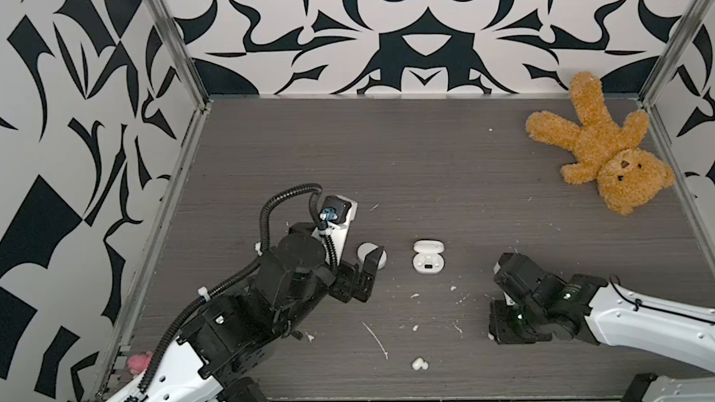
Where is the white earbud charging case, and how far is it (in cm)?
(428, 259), 93.8 cm
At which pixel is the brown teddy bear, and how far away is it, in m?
(629, 180), 0.983 m
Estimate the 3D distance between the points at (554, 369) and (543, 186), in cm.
39.4
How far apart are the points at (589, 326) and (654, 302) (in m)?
0.085
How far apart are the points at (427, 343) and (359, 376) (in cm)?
13.4
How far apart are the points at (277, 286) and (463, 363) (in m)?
0.460
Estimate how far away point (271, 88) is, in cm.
126.6
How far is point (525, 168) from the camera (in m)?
1.098
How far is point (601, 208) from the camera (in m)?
1.034
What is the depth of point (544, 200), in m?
1.051
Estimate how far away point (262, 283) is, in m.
0.530
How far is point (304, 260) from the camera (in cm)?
53.0
